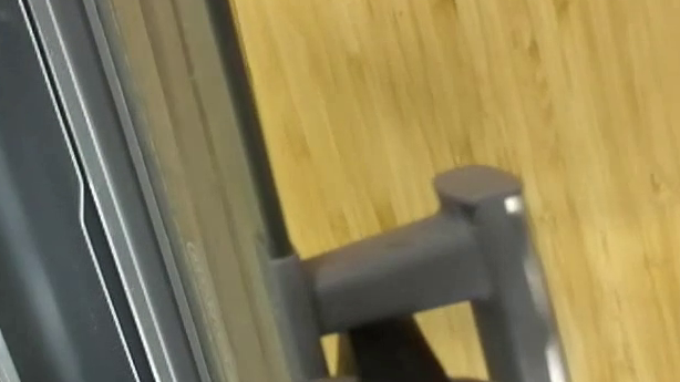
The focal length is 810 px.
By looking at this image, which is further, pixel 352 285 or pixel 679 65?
pixel 679 65

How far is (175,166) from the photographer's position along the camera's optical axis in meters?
0.316

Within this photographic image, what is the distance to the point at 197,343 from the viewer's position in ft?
1.103

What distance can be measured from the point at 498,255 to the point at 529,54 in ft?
0.510

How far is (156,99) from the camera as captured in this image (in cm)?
31.0

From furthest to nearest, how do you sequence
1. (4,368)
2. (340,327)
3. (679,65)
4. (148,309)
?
(4,368)
(148,309)
(679,65)
(340,327)

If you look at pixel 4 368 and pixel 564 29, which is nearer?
pixel 564 29

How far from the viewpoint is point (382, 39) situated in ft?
1.071

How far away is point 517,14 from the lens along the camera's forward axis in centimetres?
29.9

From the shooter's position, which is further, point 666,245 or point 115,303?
point 115,303

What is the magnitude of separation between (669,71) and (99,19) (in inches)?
7.82

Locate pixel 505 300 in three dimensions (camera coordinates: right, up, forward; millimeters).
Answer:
(32, -22, 163)

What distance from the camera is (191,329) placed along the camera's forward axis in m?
0.334

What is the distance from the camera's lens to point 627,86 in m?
0.290

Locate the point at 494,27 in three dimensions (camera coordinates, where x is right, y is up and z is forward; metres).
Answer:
(0.054, 0.057, 0.305)

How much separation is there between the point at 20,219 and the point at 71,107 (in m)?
0.077

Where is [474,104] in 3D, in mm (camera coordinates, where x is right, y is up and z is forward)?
(49, 32, 318)

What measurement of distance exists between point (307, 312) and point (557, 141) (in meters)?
0.176

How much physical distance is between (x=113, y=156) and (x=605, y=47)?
0.588 ft

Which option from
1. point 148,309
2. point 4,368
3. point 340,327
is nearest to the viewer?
point 340,327

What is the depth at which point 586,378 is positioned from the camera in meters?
0.334

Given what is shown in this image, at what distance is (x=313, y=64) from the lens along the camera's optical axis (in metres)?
0.345

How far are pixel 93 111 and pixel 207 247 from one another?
0.225 ft
